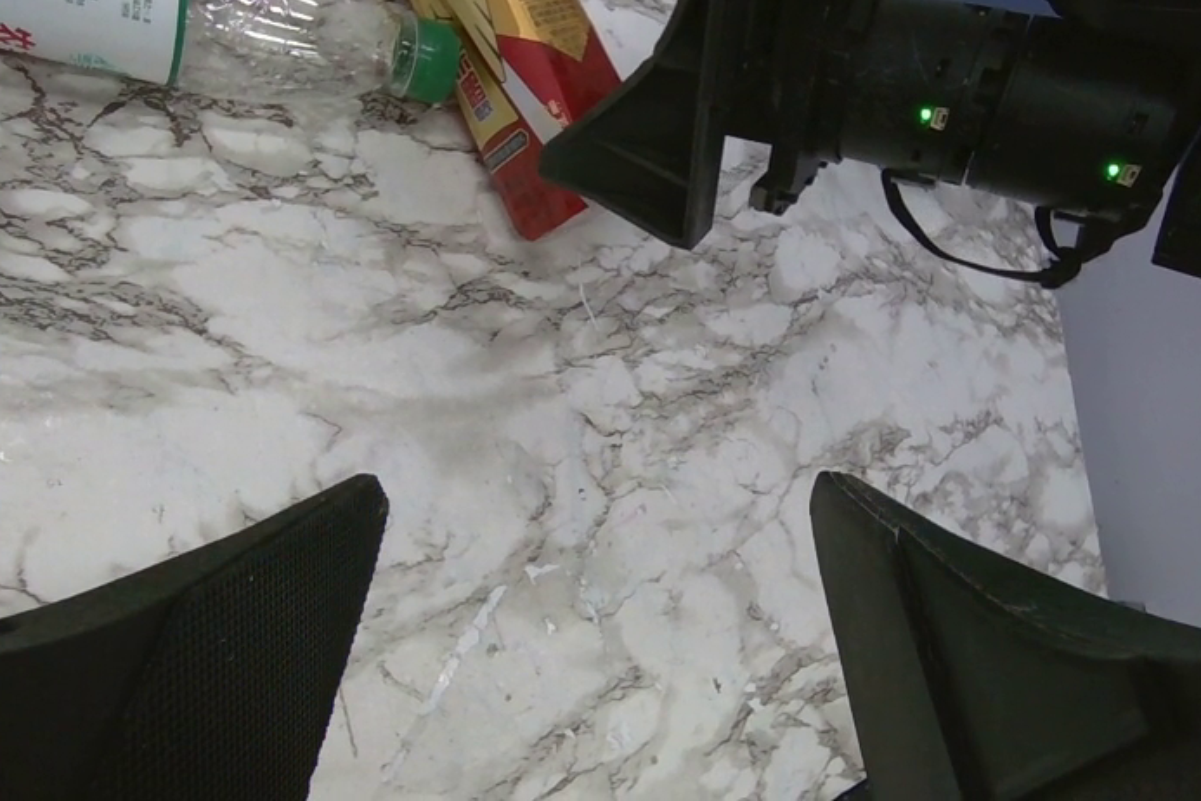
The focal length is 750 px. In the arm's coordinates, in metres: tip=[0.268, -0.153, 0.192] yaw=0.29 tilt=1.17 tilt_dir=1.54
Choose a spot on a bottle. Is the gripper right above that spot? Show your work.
Bottle: at (229, 33)
Spot straight below the gripper: (326, 510)
Offset right in the image: about -0.052 m
Offset up in the image: about 0.180 m
Image right, in the arm's axes = (cos(yaw), sin(yaw)) = (cos(0.29), sin(0.29)) = (0.958, 0.286)
Image up, in the arm's axes = (-sin(yaw), cos(yaw)) = (-0.286, 0.958)
Move = offset right * image right + offset up * image up = -0.052 * (0.958, 0.286) + 0.180 * (-0.286, 0.958) = (-0.101, 0.158) m
Goal = tip + move = (0.268, -0.153) + (-0.101, 0.158) = (0.167, 0.005) m
Length of the move = sqrt((-0.101)^2 + 0.158^2) = 0.188 m
Lined up (within 0.02 m)? 0.188 >= 0.02, so no
